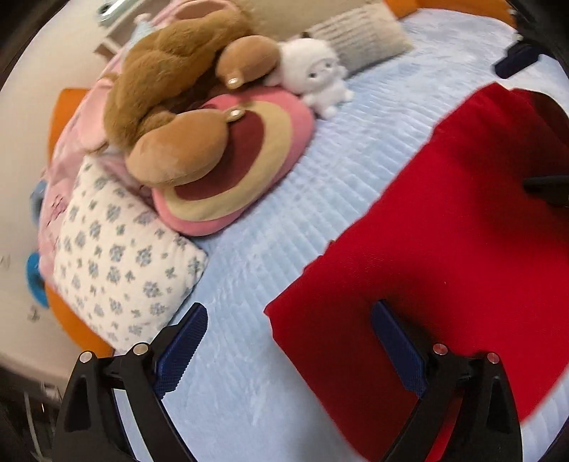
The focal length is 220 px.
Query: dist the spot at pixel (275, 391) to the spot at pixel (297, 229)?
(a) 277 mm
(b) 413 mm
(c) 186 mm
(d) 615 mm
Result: (c) 186 mm
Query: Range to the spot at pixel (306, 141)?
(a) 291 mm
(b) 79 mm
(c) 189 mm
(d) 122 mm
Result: (a) 291 mm
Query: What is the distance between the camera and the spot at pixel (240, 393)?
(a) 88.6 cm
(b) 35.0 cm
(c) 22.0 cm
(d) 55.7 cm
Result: (c) 22.0 cm
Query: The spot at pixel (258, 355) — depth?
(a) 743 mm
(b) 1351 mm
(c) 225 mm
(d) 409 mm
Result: (c) 225 mm
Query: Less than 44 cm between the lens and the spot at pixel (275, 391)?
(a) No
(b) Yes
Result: (b) Yes
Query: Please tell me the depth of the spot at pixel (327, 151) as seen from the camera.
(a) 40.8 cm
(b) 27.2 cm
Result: (b) 27.2 cm
